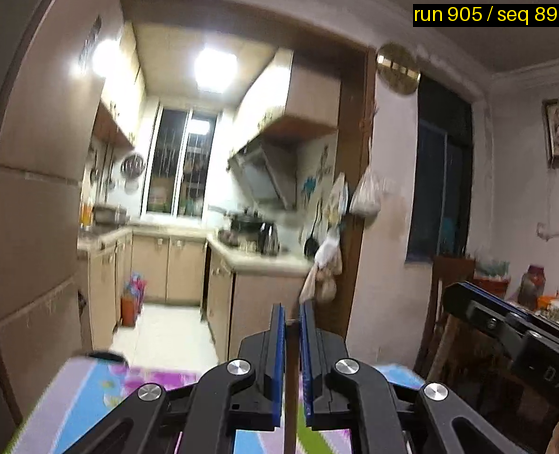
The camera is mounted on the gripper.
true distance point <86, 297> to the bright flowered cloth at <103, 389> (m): 1.1
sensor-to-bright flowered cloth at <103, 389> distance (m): 0.4
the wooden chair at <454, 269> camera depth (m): 1.7
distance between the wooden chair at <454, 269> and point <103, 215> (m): 3.0
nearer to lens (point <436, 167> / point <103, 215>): point <436, 167>
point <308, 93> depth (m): 1.6
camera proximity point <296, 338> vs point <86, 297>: point <296, 338>
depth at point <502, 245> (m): 1.8
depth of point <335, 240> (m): 1.5
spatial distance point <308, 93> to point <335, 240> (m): 0.9
